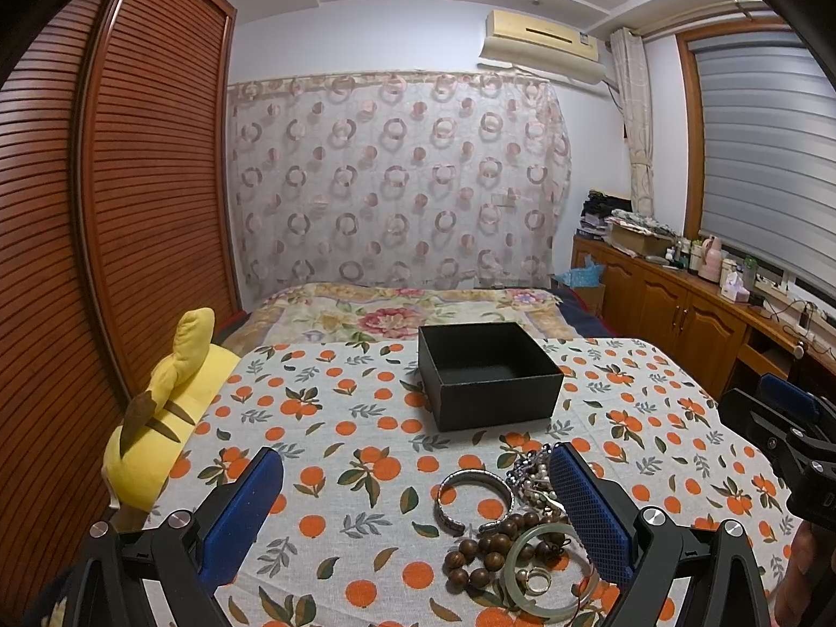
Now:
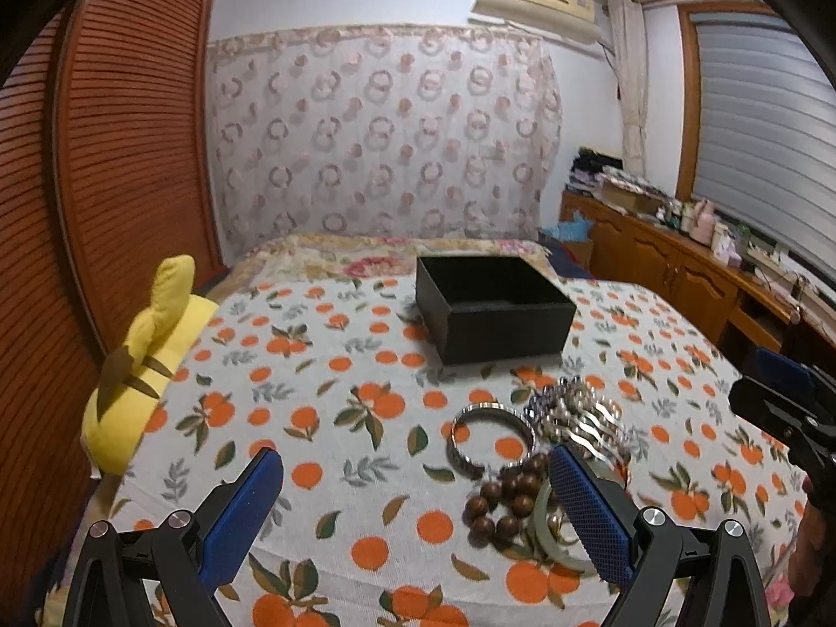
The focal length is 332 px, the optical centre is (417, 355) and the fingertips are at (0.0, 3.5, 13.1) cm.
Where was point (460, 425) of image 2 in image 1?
[448, 488]
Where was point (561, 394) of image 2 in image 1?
[543, 461]
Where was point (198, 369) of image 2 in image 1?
[218, 424]
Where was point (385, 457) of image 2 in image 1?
[380, 514]
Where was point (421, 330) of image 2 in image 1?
[421, 396]
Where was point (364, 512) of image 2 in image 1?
[358, 560]
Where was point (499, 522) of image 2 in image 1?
[472, 574]
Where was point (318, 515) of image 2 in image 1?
[320, 560]
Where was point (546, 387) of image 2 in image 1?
[530, 453]
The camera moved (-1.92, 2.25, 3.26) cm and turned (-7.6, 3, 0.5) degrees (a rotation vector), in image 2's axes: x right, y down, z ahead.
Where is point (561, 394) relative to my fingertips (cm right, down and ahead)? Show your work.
Match in image 1: (543, 461)
Lens distortion: small
Corrected for the turn = (543, 461) rotated by (7.6, -3, -0.5) degrees = (521, 412)
Parallax in x = 521 - 561 = -40 px
Pixels from centre = 521 - 417 = 104 px
Depth = (focal length * move right - pixels from centre * move ahead) / parallax = (332 * (-1.92) - 104 * 3.26) / (-40) = (-637.44 - 339.04) / (-40) = -976.48 / (-40) = 24.4 cm
Right of the camera ~ 11.4 cm
Down from the camera ~ 3.1 cm
Offset = (right, down, depth) - fingertips = (11.4, 3.1, 24.4) - (0.0, 3.5, 13.1) = (11.4, -0.4, 11.3) cm
Between the fingers? no
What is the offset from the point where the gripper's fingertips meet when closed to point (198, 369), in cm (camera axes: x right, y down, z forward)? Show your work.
Match in image 1: (218, 424)
Lens distortion: too large to triangulate
Depth by eye ~ 27.2 cm
Right of the camera ~ -21.3 cm
Down from the camera ~ 1.3 cm
Offset = (right, down, depth) - fingertips = (-21.3, 1.3, 27.2) - (0.0, 3.5, 13.1) = (-21.3, -2.2, 14.1) cm
Between the fingers? no
